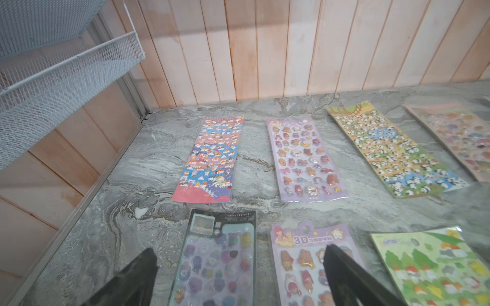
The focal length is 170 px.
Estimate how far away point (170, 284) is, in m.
0.194
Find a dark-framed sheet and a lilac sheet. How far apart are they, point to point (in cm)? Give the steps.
Dark-framed sheet: pixel (217, 265), depth ~ 20.1 cm
Lilac sheet: pixel (299, 267), depth ~ 19.1 cm
Difference across the image ~ 9.3 cm
Depth difference = 20.1 - 19.1 = 1.0 cm
Distance = sqrt(difference across the image**2 + depth difference**2) = sqrt(9.3**2 + 1.0**2) = 9.4 cm
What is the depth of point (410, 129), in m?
0.313
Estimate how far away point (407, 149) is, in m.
0.280
